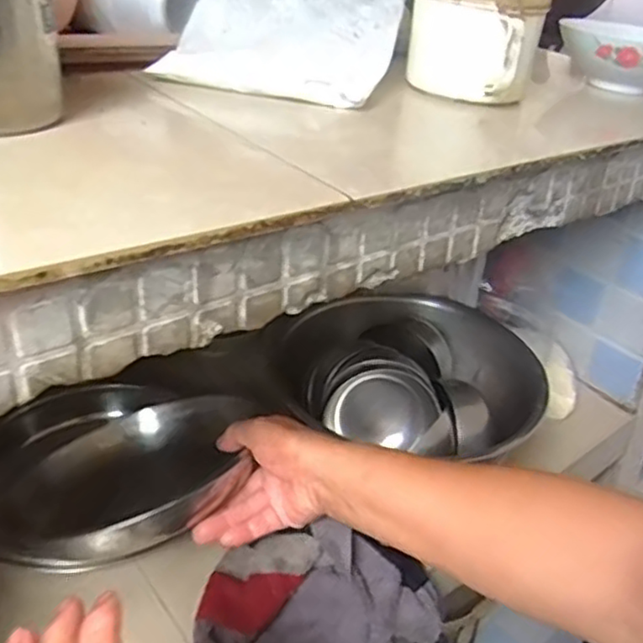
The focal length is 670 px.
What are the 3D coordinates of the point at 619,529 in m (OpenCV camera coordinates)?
(0.169, 0.118, 0.377)

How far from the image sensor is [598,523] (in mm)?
384

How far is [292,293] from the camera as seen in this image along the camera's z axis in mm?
374

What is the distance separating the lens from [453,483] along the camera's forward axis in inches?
17.41

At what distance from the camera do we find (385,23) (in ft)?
1.877

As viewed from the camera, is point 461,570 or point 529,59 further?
point 529,59

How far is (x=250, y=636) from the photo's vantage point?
53.4cm

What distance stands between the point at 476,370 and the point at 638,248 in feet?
0.793

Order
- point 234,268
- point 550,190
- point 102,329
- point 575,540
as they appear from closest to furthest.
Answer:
point 102,329 < point 234,268 < point 575,540 < point 550,190

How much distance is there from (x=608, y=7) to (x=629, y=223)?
1232 mm

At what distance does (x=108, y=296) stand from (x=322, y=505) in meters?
0.259

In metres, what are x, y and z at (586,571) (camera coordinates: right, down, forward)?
(0.151, 0.142, 0.381)

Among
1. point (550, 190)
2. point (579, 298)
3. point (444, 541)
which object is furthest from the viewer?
point (579, 298)

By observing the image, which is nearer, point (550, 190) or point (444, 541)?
point (444, 541)

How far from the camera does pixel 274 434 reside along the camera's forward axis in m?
0.512

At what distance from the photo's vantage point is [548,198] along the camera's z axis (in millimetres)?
496

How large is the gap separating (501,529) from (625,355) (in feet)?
1.656

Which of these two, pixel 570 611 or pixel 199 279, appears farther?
pixel 570 611

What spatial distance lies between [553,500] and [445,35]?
37.7 cm

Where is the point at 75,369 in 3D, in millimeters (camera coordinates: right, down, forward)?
(-109, 21, 311)

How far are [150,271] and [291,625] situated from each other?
1.156 feet

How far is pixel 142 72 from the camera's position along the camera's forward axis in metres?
0.513

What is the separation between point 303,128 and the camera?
512 millimetres
